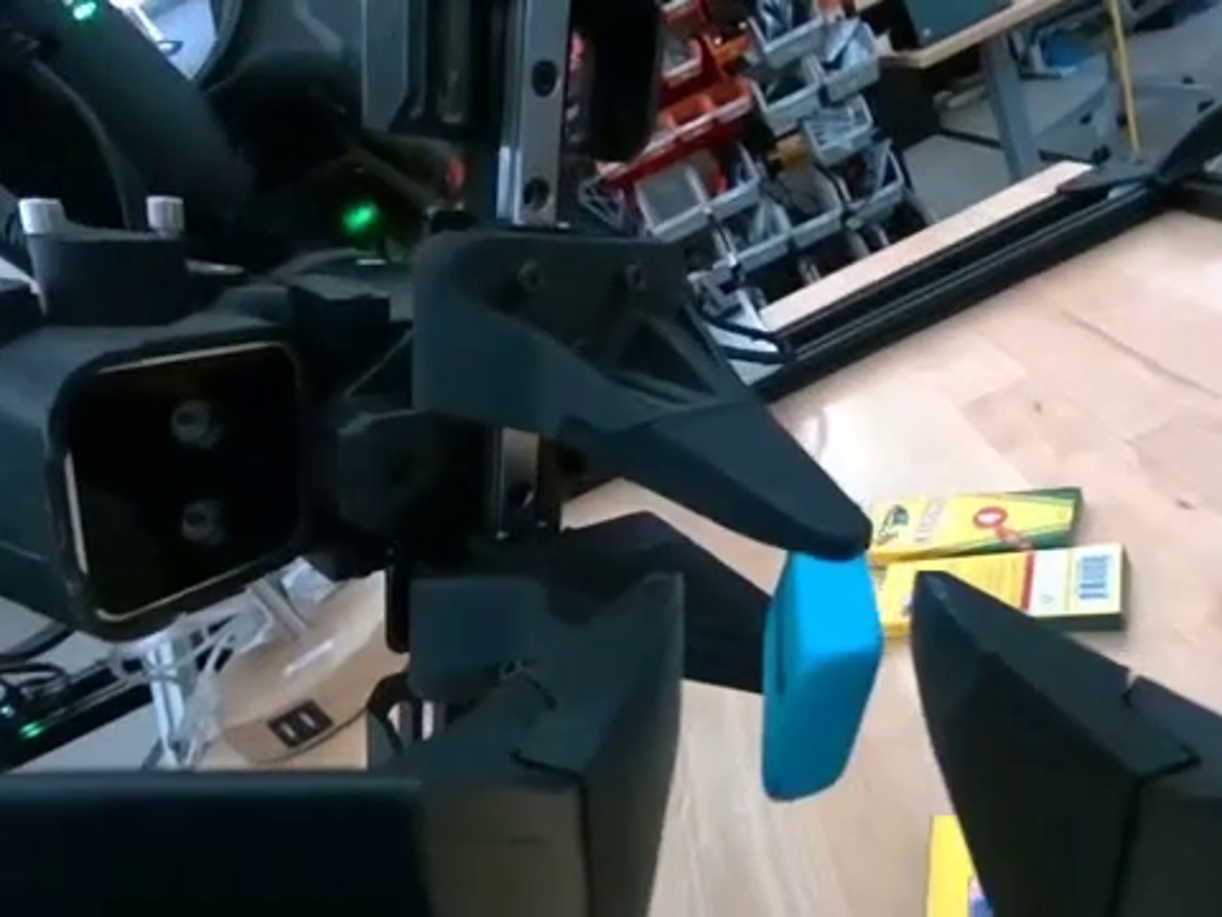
Q: Is the blue eraser closest to the left or right edge of the photo?
A: right
Q: If the camera pans right, will the blue eraser drift toward the middle of the frame?
A: yes
